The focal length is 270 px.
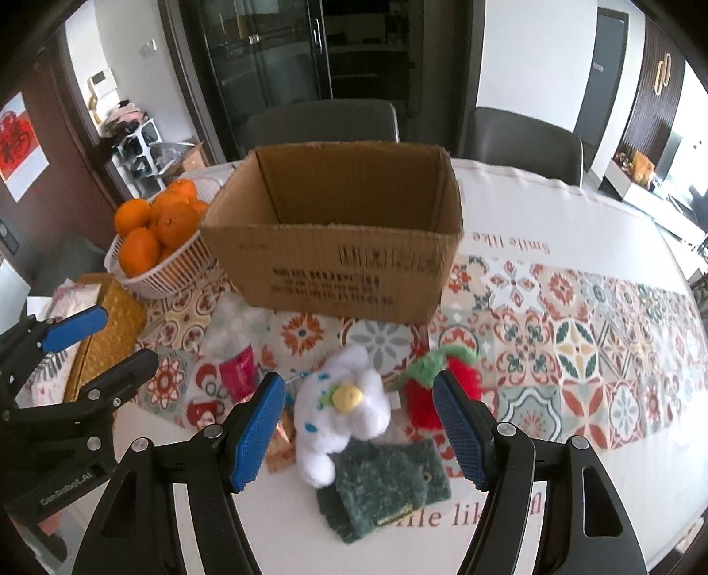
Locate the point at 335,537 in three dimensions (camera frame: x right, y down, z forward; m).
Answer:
(-0.022, 0.233, 0.198)

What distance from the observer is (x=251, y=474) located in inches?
2.82

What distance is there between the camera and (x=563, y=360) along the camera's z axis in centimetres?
27.3

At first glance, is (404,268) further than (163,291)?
No

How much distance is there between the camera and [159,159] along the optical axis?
1.176 m

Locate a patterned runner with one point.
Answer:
(597, 335)

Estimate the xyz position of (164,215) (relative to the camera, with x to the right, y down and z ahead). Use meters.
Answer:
(-0.268, -0.124, 0.295)

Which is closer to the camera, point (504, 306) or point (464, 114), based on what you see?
point (504, 306)

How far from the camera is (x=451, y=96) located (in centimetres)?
111.4

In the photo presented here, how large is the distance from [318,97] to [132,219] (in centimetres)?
125.9

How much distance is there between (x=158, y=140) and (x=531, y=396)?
2.100 meters

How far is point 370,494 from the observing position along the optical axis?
0.200 m

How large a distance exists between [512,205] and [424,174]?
0.256m

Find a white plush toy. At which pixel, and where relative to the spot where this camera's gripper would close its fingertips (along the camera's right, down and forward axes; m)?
[340, 411], offset (-0.015, 0.053, 0.086)

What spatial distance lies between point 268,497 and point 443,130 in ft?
5.730

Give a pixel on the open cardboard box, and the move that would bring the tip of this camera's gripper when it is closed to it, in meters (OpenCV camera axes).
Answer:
(340, 265), offset (-0.016, -0.070, 0.102)

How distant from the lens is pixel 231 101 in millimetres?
1139

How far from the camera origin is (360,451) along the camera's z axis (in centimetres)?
23.6

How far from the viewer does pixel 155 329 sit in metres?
0.337

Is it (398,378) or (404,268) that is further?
(398,378)
